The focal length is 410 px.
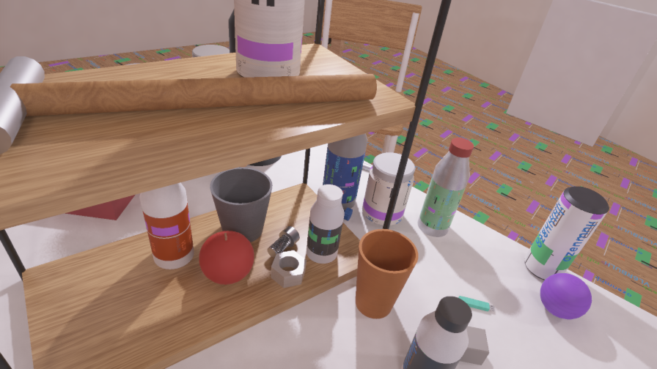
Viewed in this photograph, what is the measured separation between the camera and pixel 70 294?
45.1cm

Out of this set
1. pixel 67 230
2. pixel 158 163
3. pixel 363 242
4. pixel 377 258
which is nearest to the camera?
pixel 158 163

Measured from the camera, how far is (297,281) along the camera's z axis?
49.0 cm

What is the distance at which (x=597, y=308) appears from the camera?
21.19 inches

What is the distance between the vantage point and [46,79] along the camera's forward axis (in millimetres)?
367

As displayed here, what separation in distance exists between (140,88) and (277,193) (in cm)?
32.8

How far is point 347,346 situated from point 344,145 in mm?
263

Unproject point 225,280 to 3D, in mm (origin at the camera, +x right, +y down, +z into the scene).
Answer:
(-117, 109, 458)

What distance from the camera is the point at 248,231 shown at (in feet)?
1.721

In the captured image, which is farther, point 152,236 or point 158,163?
point 152,236

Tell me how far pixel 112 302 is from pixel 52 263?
0.336 ft

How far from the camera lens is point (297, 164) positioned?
28.66 inches

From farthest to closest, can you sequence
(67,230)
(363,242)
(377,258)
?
(67,230) → (377,258) → (363,242)

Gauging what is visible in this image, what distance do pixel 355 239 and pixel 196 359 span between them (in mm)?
252

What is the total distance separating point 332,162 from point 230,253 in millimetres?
212

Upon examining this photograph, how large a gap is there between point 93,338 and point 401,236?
0.344m

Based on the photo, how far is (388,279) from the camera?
430 mm

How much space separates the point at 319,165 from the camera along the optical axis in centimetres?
73.3

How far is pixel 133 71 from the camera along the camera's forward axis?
39.9cm

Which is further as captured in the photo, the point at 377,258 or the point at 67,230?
the point at 67,230

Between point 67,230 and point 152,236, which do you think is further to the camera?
point 67,230

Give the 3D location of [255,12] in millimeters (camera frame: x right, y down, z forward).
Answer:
(-65, -153, 361)

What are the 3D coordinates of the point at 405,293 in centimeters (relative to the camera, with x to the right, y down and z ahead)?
(10.0, 14.2, 52.3)
